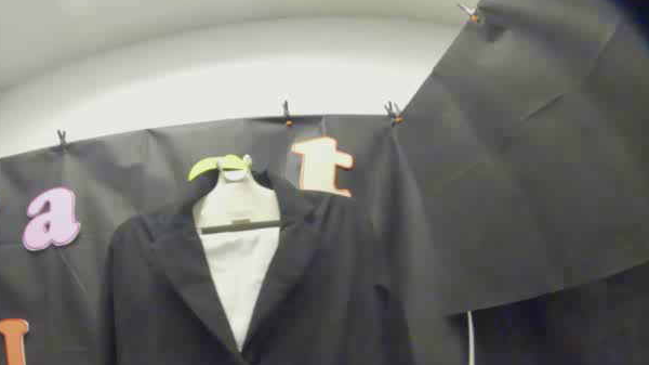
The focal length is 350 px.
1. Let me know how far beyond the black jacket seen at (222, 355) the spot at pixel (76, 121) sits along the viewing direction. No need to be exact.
752 mm
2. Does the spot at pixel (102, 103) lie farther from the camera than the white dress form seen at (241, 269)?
yes
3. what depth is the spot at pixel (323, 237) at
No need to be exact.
493 mm
